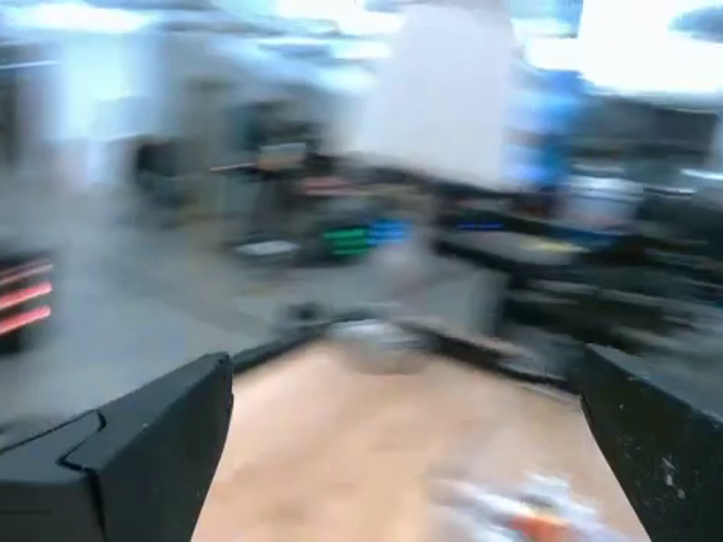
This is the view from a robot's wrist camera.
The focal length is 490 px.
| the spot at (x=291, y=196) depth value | 3.74 m |
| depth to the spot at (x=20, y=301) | 2.20 m |
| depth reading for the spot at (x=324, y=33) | 3.50 m |
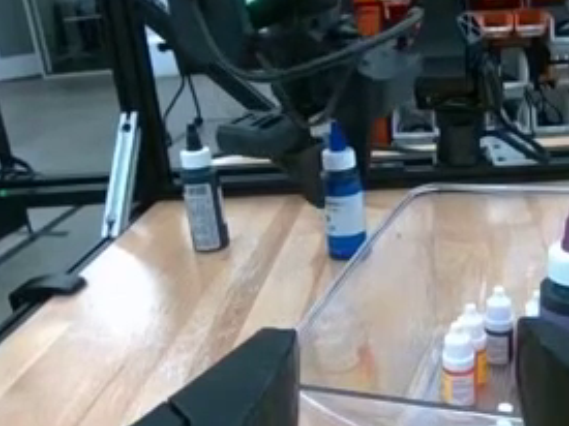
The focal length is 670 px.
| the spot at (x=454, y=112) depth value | 0.72 m |
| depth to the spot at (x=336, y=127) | 0.56 m |
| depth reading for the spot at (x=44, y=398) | 0.44 m |
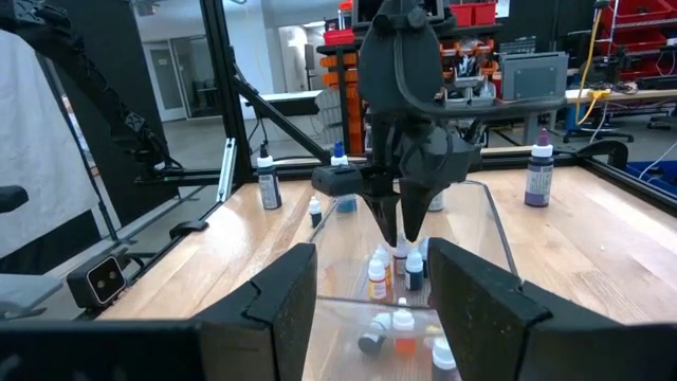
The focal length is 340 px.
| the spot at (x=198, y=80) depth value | 4.04 m |
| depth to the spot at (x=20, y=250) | 1.83 m |
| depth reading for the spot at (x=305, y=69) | 3.98 m |
